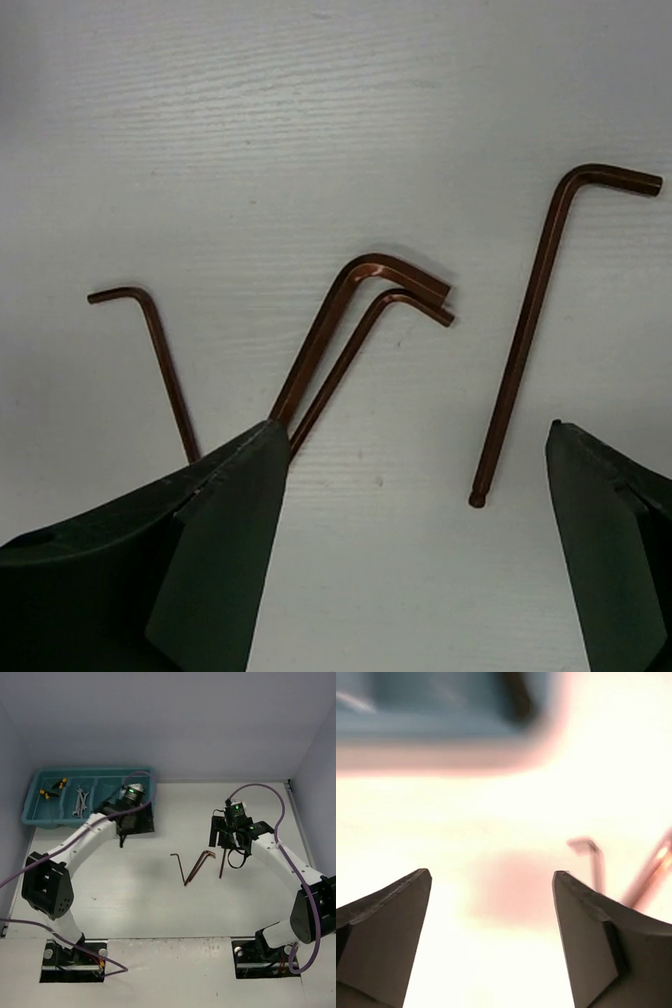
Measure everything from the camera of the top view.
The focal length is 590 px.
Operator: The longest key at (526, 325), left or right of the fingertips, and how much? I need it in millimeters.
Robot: 47 millimeters to the right to line up with the longest key at (526, 325).
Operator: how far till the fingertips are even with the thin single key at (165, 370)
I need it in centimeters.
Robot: 9.3 centimeters or so.
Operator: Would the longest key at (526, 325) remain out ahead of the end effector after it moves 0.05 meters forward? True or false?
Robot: true
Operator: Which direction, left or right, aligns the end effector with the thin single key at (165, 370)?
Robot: Looks like left.
